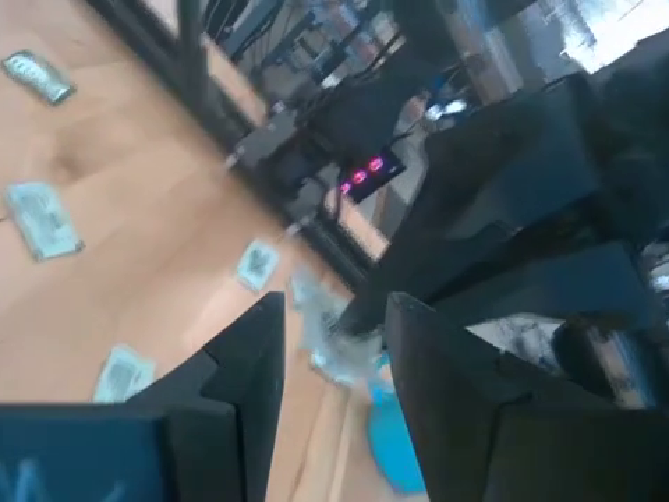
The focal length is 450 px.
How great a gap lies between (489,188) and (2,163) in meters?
0.32

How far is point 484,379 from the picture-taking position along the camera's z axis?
6.8 centimetres

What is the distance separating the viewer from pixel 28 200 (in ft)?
0.97

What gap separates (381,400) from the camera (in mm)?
468

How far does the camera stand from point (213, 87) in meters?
0.53

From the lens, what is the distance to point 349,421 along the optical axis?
1.454 ft

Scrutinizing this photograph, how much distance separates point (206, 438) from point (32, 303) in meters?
0.28

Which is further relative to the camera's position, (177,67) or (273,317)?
(177,67)

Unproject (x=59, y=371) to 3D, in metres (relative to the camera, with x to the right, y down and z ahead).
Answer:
(-0.164, 0.072, 0.255)

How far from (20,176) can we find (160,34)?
0.29m

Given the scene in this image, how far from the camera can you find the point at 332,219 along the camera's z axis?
601 mm

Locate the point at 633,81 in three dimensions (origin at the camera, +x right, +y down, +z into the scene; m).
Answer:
(0.091, -0.052, 0.147)

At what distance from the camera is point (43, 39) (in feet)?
1.27

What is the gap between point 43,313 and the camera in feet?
0.87

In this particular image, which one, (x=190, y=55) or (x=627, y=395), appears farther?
(x=190, y=55)

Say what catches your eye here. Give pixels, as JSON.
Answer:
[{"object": "held packet", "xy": [326, 347]}]

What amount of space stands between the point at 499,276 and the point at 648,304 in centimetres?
4.7

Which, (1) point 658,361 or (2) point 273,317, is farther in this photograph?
(1) point 658,361
